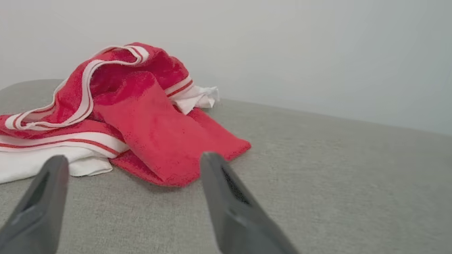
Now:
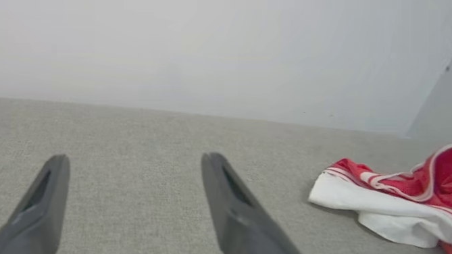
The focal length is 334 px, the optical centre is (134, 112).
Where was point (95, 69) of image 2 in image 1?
[195, 58]
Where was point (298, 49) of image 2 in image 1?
[432, 47]
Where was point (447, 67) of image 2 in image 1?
out of view
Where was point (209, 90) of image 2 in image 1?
[318, 88]
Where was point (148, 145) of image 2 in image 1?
[254, 139]
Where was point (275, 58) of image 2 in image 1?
[402, 55]
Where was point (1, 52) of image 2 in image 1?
[105, 38]
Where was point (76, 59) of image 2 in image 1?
[176, 47]
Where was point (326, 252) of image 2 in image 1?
out of view
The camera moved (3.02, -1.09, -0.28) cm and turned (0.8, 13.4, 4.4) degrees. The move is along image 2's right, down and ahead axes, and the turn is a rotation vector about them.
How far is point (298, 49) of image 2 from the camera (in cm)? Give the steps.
Same point in image 1: (432, 47)
Lens distortion: too large to triangulate
Depth by eye: about 61.8 cm
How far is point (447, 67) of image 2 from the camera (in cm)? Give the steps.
Same point in image 1: out of view, so can't triangulate
Depth by eye: about 67.5 cm
